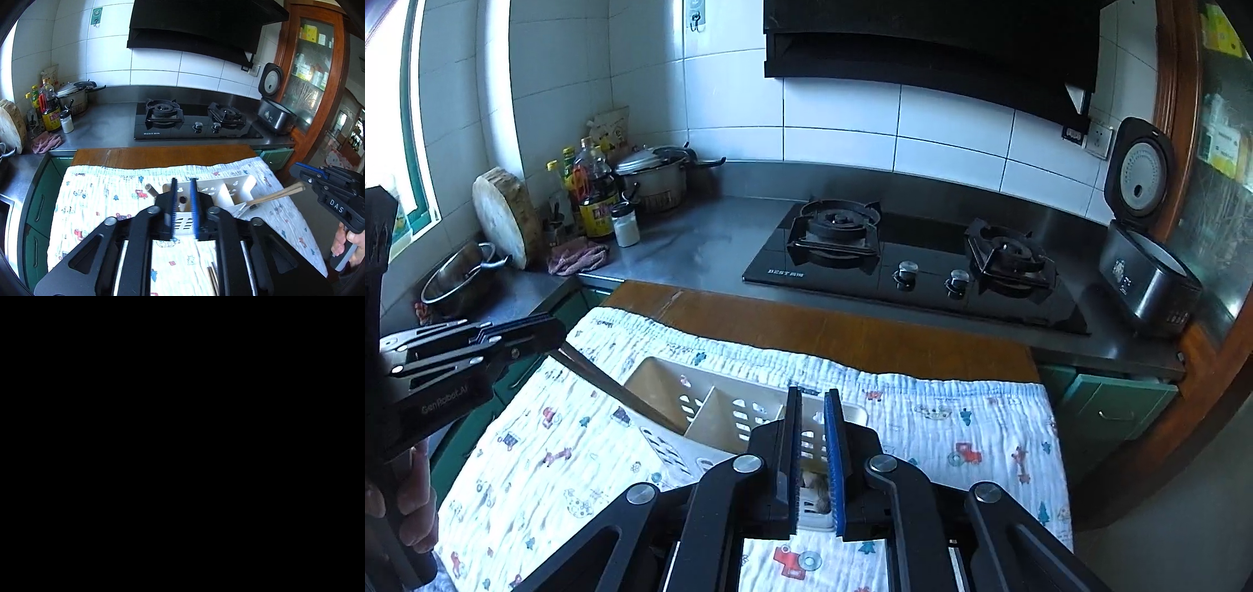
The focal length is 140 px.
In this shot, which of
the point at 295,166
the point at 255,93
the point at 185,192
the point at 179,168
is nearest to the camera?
the point at 295,166

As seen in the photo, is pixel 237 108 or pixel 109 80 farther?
pixel 237 108

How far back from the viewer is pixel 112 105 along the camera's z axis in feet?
2.691

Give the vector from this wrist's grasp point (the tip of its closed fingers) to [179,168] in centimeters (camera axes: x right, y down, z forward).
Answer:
(-1.3, 3.4, 33.0)

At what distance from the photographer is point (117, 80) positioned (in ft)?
2.606

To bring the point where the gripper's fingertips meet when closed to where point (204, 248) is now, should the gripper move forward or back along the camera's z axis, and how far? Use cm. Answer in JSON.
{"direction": "forward", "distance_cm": 13.1}

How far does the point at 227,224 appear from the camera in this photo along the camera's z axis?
6.5 cm

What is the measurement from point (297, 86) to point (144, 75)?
1.222m

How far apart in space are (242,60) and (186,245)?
112.3 centimetres

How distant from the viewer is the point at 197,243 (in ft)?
0.893

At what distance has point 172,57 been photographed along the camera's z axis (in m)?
0.794

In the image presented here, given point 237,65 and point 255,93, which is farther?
point 255,93

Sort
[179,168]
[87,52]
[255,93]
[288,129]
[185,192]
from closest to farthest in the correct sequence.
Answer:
[185,192], [179,168], [87,52], [288,129], [255,93]

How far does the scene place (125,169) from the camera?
42.4cm

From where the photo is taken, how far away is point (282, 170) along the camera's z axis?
38.79 inches

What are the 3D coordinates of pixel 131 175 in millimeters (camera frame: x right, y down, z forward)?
(-163, 88, 406)

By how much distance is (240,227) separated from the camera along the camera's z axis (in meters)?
0.067

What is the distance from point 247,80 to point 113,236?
50.18 inches

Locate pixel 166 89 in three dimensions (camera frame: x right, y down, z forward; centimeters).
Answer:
(-12.2, -40.1, 91.0)

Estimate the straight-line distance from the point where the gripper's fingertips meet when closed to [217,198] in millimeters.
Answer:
195

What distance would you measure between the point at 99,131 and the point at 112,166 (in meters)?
0.261

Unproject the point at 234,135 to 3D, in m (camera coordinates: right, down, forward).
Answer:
(0.275, -0.062, 0.740)

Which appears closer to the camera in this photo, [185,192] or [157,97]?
[185,192]

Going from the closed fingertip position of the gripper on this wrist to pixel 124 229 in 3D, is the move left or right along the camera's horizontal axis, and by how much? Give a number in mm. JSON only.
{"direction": "left", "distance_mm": 35}

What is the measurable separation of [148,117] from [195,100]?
1.495ft

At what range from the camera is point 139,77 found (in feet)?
2.729

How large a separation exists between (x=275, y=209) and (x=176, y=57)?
98.7cm
